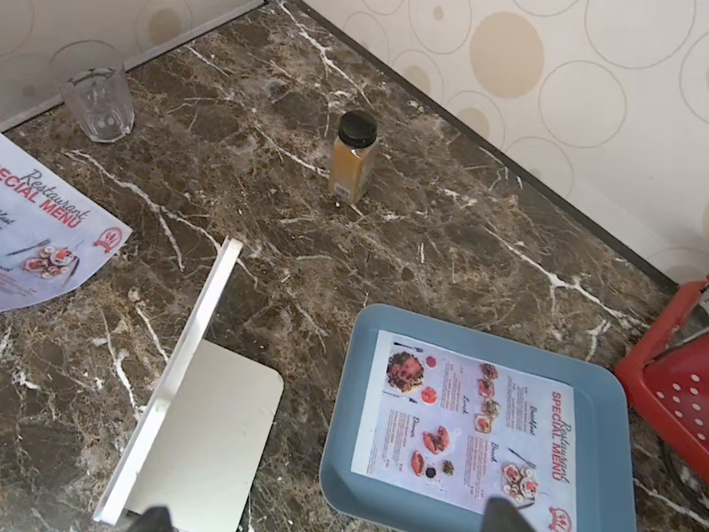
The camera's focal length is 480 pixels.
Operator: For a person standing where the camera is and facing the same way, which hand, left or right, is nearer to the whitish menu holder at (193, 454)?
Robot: left
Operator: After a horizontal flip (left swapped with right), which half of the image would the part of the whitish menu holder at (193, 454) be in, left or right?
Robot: right
